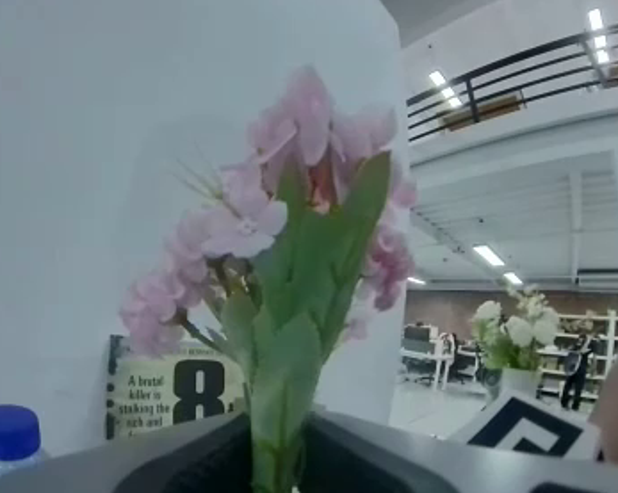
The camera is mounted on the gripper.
[INFO] measured depth of the spot at (273, 394) (cm): 8.0
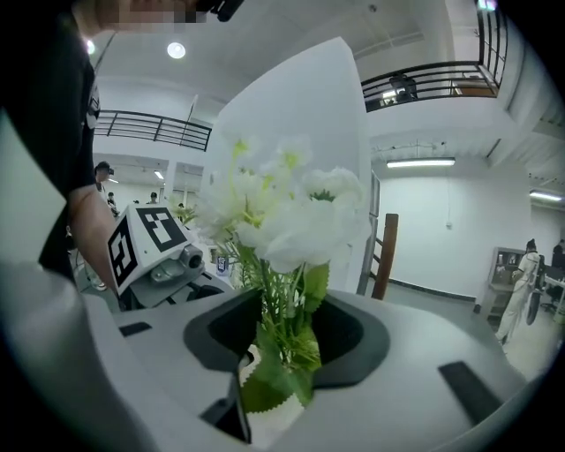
[INFO] measured depth of the spot at (317, 140) (cm): 41.1
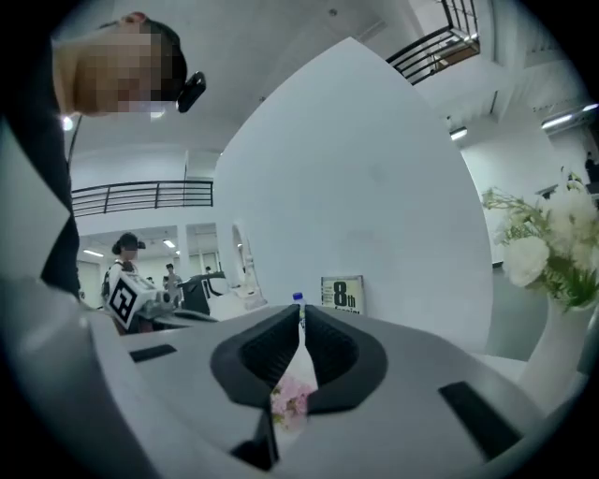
[INFO] measured depth of the spot at (382, 256) (cm): 40.4
